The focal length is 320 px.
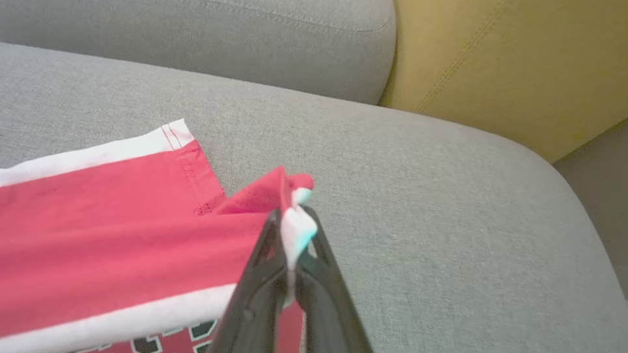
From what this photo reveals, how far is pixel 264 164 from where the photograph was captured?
23.0 centimetres

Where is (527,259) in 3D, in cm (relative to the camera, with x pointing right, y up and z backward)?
(16.5, -6.5, -25.7)

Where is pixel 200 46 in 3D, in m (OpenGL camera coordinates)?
(-0.146, 0.166, -0.408)

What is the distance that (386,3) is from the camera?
476 millimetres

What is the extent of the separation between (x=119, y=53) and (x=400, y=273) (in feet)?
1.382

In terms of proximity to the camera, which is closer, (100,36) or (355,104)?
(355,104)

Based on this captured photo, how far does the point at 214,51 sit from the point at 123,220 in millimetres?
306

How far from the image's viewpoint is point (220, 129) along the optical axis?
240 mm

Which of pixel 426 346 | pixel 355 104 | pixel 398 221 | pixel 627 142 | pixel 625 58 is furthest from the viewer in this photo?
pixel 627 142

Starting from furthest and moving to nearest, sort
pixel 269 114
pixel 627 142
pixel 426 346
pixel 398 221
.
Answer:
pixel 627 142 → pixel 269 114 → pixel 398 221 → pixel 426 346

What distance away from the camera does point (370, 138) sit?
0.282 meters

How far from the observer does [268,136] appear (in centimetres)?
24.9

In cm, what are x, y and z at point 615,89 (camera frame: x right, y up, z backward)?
(36.9, 10.7, -41.5)

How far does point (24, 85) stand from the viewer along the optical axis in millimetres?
219

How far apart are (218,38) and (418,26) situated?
27.0 cm

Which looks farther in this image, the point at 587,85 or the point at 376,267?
the point at 587,85

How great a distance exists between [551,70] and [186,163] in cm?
42.0

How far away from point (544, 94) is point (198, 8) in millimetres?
441

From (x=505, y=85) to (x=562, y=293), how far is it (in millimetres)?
264

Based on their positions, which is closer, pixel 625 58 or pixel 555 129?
pixel 625 58

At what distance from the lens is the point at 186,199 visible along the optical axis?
0.192 meters

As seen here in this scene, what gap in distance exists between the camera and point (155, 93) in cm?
24.9

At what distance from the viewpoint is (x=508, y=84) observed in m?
0.416
